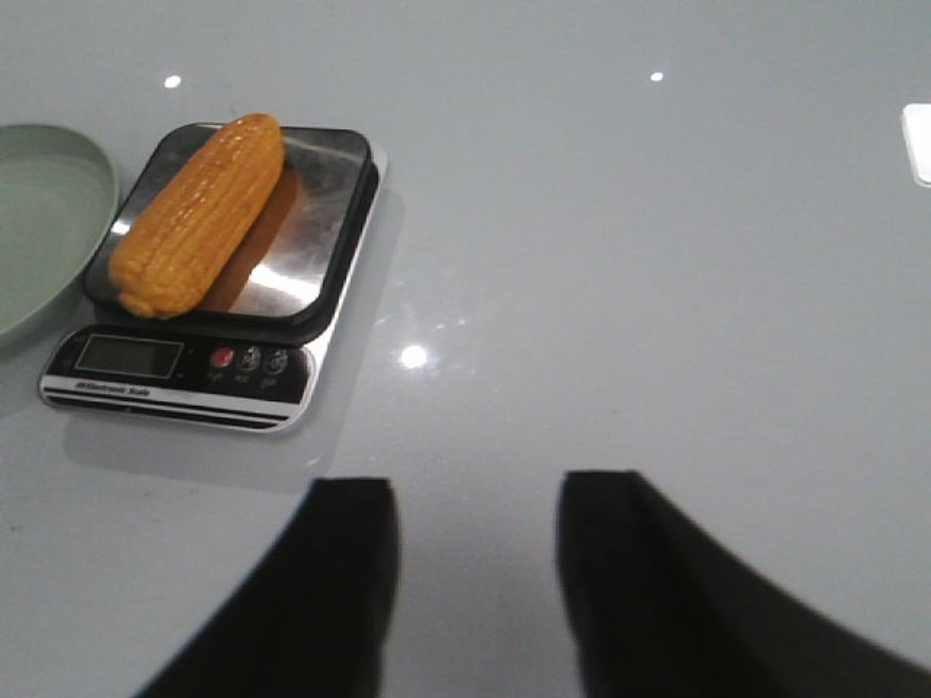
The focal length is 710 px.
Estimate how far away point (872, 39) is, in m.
0.482
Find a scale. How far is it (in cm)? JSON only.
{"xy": [234, 364], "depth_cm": 36.0}
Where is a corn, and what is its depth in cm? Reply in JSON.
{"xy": [166, 262], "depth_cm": 33.7}
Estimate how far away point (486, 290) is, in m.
0.401
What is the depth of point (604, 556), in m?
0.092
